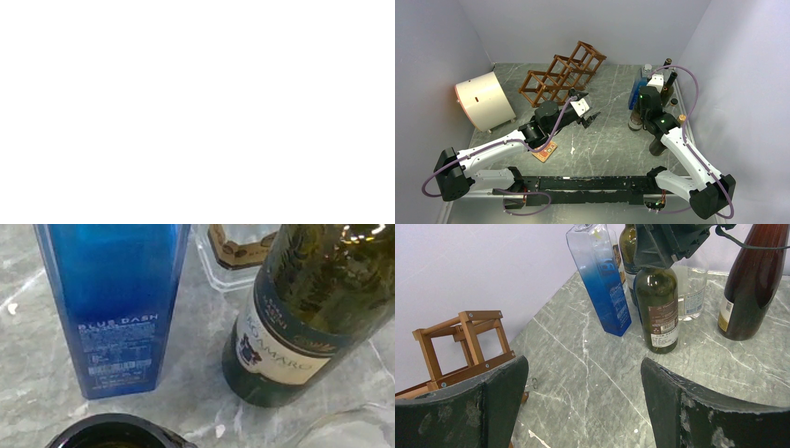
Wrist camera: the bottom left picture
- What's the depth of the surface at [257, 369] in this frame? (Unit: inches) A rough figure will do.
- 13 in
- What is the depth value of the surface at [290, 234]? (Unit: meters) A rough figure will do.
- 0.25 m
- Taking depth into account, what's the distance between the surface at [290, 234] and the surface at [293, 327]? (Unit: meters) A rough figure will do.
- 0.05 m
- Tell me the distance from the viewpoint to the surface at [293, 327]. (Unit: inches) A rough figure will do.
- 11 in
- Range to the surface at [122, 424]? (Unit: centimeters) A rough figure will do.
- 11 cm
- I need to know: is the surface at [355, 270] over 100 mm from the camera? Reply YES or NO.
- YES
